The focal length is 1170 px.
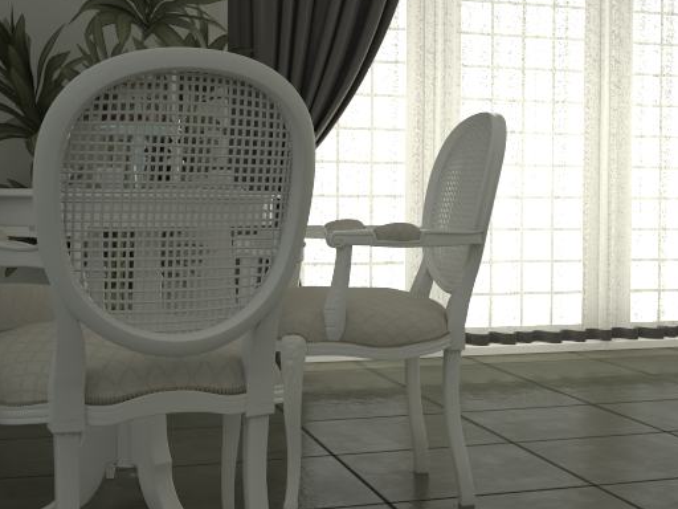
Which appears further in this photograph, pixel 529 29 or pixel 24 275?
pixel 529 29

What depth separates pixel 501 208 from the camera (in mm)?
5763

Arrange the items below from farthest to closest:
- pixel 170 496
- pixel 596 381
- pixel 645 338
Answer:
pixel 645 338 → pixel 596 381 → pixel 170 496

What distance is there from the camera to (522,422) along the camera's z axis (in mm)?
4248

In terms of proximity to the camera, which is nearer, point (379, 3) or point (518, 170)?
point (379, 3)

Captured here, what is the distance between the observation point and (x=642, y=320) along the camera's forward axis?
5987 mm

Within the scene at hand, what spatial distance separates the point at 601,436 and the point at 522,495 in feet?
2.83

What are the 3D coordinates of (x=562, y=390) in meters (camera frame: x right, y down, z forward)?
(0.95, 0.58, 4.95)

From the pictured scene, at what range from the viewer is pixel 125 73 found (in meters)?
1.92

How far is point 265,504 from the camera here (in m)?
2.21

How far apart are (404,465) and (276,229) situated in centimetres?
162

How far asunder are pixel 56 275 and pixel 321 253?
3.55 m

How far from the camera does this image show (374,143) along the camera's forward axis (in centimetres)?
561

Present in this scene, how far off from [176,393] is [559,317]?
3912 millimetres

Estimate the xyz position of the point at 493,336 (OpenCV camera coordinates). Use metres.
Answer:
(0.77, 0.41, 5.81)

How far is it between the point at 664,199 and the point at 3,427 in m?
3.40

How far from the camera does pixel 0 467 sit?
3652 mm

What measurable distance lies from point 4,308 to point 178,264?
200 cm

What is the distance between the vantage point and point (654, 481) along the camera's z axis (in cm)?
332

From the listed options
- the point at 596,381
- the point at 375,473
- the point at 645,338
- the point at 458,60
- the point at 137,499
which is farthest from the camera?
the point at 645,338

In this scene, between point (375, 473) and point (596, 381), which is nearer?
point (375, 473)

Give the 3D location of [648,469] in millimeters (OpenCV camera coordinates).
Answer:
(932, 651, 3468)

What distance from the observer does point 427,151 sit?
223 inches
